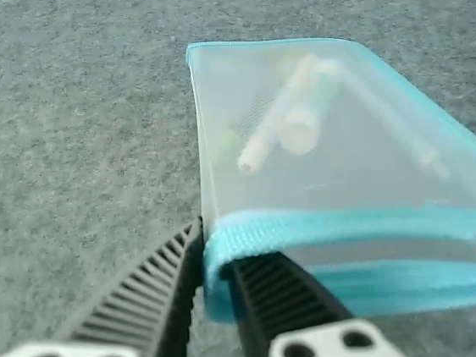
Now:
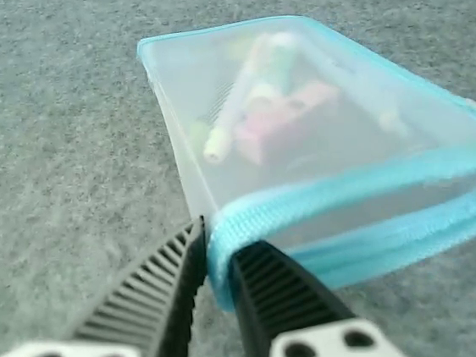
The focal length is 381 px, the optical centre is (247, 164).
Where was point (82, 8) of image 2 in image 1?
[167, 0]
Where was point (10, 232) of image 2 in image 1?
[82, 205]
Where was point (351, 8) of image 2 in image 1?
[436, 33]
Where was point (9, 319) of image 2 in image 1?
[74, 289]
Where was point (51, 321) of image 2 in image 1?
hidden
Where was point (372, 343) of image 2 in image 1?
on the gripper
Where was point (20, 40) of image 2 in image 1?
[106, 23]
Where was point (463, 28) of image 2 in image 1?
out of view
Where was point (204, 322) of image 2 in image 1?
hidden
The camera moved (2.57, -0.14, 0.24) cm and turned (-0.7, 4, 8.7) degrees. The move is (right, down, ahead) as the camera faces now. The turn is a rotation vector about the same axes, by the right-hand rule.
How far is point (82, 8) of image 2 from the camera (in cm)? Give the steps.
Same point in image 1: (167, 0)
Lens distortion: small
Corrected for the turn = (167, 0) rotated by (0.7, -4, -8.7) degrees = (113, 8)
Disparity in x = 113 − 82 = 31 px
Pixels from centre = 113 − 247 = -134 px
Depth = (focal length × move right − pixels from centre × move ahead) / disparity = (381 × 2.57 − (-134) × 0.24) / 31 = (979.17 − (-32.16)) / 31 = 1011.33 / 31 = 32.6 cm
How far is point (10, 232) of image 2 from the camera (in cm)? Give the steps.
Same point in image 1: (82, 205)
Lens distortion: small
Corrected for the turn = (82, 205) rotated by (0.7, -4, -8.7) degrees = (58, 229)
Disparity in x = 58 − 10 = 48 px
Pixels from centre = 58 − 247 = -189 px
Depth = (focal length × move right − pixels from centre × move ahead) / disparity = (381 × 2.57 − (-189) × 0.24) / 48 = (979.17 − (-45.36)) / 48 = 1024.53 / 48 = 21.3 cm
